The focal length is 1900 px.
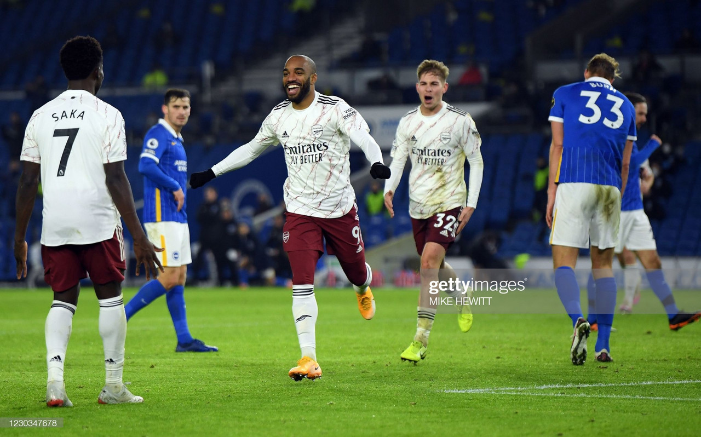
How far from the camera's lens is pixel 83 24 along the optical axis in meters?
63.6

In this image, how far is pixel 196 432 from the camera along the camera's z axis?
9.42 m

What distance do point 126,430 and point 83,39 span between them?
9.35 ft

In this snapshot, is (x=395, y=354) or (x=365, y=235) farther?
(x=365, y=235)

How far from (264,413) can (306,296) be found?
2.94m

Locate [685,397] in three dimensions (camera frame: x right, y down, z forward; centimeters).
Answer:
(201, 108, 1137)

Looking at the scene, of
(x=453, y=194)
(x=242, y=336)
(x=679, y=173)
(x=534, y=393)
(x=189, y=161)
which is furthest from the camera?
(x=189, y=161)

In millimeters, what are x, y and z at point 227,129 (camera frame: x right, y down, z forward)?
(-3385, -2439, 52000)

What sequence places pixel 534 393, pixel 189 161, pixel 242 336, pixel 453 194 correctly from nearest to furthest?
1. pixel 534 393
2. pixel 453 194
3. pixel 242 336
4. pixel 189 161

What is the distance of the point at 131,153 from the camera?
52.5m

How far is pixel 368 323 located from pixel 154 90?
109 ft

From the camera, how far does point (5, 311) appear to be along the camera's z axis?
2823 cm

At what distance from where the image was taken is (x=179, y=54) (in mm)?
59531

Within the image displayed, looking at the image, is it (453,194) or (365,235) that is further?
(365,235)

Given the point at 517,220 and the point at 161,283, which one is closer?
the point at 161,283

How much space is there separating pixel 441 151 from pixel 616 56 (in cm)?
3255

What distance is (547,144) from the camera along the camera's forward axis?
1742 inches

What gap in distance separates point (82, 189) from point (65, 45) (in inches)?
35.3

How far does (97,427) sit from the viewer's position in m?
9.66

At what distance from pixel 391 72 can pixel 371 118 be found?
4.41 meters

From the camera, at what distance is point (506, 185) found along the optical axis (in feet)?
145

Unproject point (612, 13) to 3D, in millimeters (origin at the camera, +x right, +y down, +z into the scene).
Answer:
(7197, -5645, 52219)

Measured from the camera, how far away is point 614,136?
14992 mm
